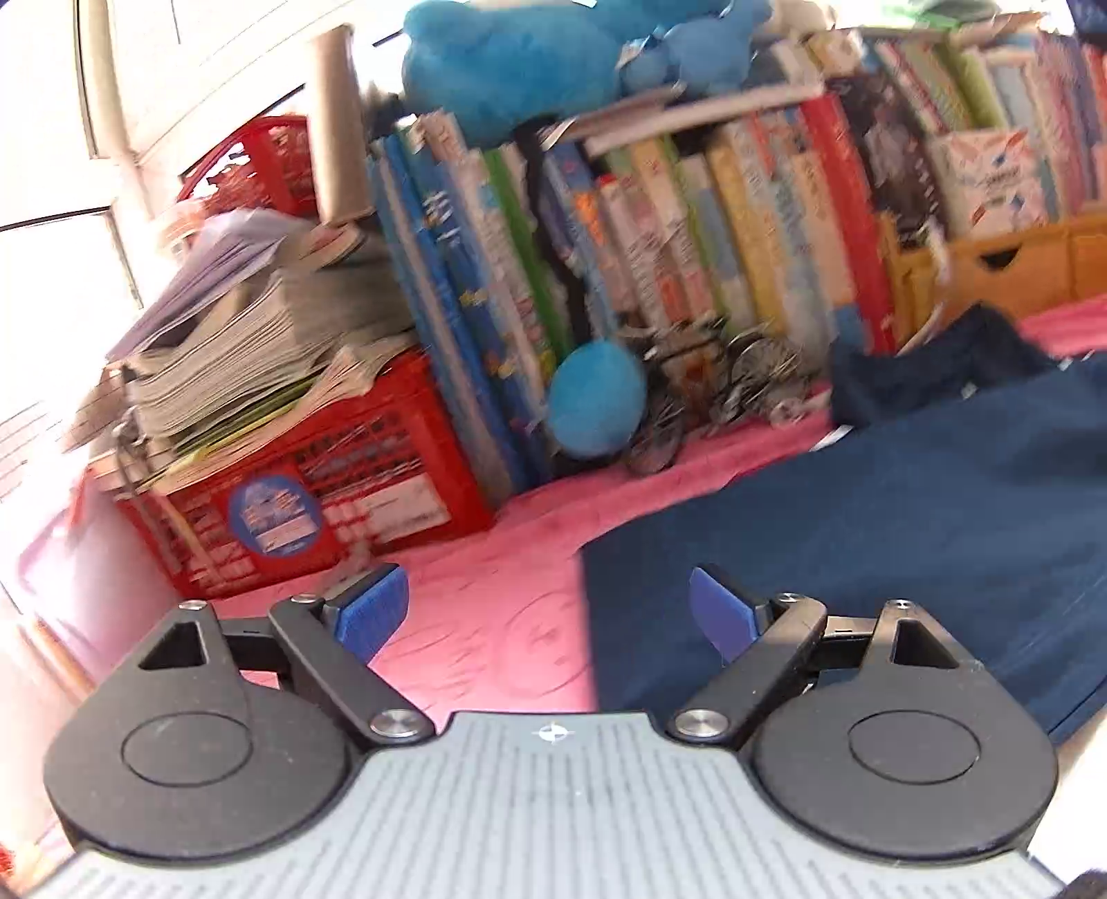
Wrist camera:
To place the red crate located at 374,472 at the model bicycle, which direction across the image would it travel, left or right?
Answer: right
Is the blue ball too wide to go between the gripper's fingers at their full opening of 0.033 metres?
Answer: yes
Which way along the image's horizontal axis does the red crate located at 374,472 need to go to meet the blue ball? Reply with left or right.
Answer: right
